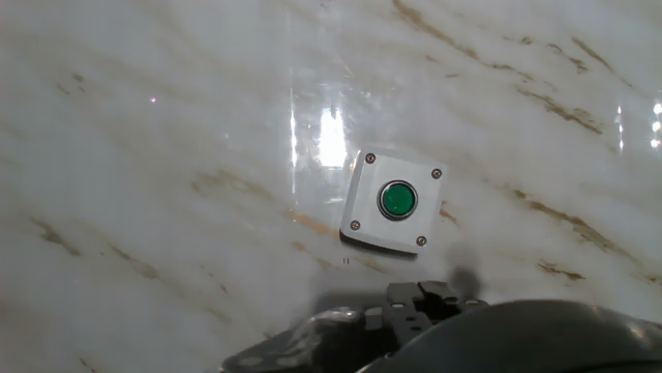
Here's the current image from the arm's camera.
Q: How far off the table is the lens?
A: 42.9 cm.
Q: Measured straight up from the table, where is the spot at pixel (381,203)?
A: 8.1 cm.
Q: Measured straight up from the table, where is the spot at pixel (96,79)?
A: 0.0 cm.
